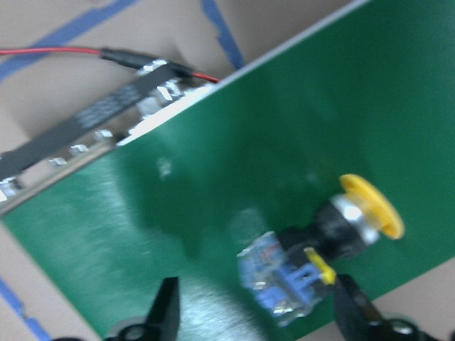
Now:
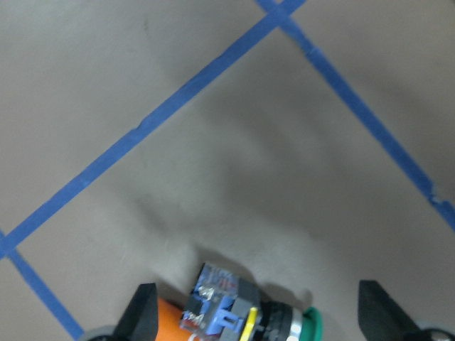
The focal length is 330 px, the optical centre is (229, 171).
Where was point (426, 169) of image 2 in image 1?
[17, 293]
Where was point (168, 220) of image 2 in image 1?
out of view
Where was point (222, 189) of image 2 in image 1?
out of view
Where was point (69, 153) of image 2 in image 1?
out of view
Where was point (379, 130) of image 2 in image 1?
out of view
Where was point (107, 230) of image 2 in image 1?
out of view
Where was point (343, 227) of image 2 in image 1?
out of view
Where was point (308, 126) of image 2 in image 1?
out of view
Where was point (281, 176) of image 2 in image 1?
out of view
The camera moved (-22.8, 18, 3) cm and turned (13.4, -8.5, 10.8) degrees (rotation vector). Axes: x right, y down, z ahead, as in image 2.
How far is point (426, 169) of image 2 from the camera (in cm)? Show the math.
Same point in image 1: (17, 293)
Lens distortion: small
Without the rotation = (17, 293) rotated by (-13.4, 8.5, -10.8) degrees = (92, 413)
Shift in x = 92 − 426 = -334 px
Pixels from centre = 92 − 229 = -137 px
Depth = (focal length × move right − pixels from centre × move ahead) ÷ shift = (330 × (-22.8) − (-137) × 3) ÷ (-334) = (-7524 − (-411)) ÷ (-334) = -7113 ÷ (-334) = 21.3 cm
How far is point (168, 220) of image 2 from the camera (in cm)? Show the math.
Same point in image 1: out of view, so can't triangulate
Depth ≈ 21.9 cm
